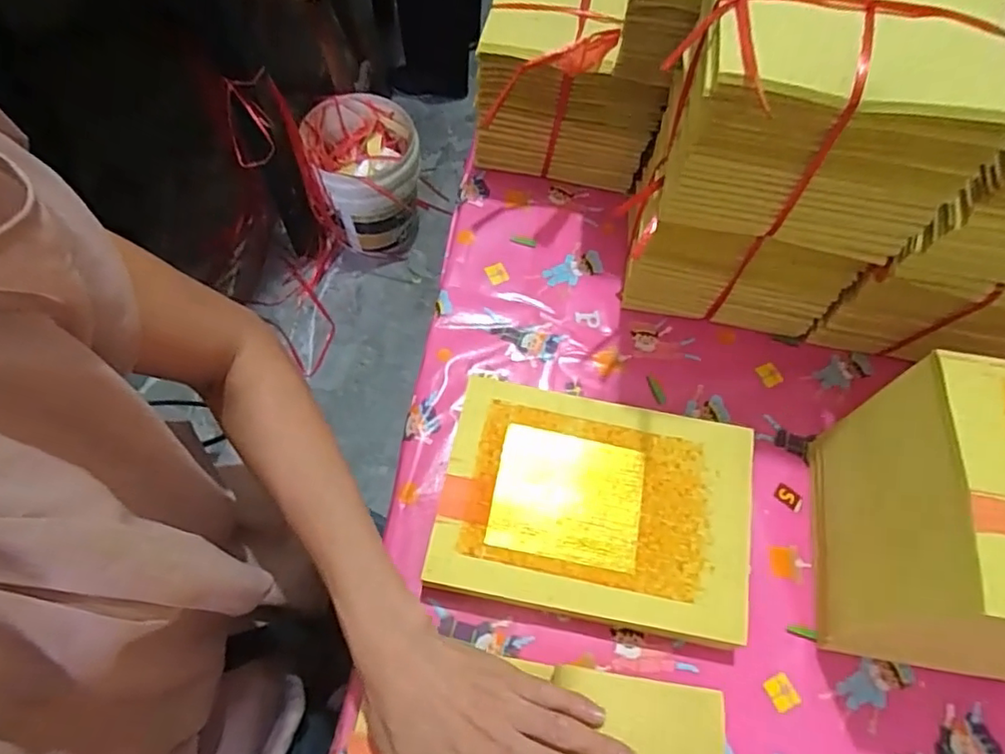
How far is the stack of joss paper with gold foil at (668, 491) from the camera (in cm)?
45.5
